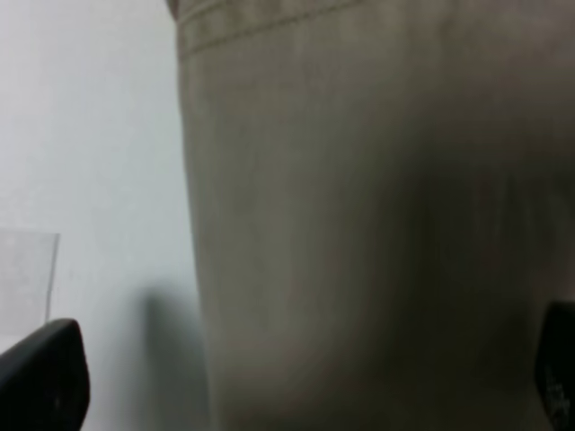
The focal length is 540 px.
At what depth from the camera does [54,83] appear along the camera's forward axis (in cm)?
13.6

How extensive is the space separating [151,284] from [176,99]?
0.049m

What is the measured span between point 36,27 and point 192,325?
8.5 cm

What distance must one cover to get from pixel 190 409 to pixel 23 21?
0.354ft

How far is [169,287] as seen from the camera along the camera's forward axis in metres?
0.148

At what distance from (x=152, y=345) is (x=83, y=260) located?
29 millimetres

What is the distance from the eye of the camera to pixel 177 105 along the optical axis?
0.469ft

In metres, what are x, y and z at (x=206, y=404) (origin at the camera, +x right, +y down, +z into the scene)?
(-0.022, 0.053, 0.152)

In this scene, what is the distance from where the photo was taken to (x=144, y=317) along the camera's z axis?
147 millimetres

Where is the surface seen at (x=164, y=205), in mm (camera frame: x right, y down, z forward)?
(-32, -2, 145)

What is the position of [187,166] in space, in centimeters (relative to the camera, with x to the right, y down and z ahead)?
(-2.6, -1.2, 14.3)

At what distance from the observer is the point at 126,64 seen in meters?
0.139

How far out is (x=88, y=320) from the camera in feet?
0.473

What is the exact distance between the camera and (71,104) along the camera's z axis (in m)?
0.138

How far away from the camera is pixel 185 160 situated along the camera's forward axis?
14.3 centimetres

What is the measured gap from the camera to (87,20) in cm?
13.6

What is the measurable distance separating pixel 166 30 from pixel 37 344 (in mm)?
85

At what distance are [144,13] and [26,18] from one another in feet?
0.091
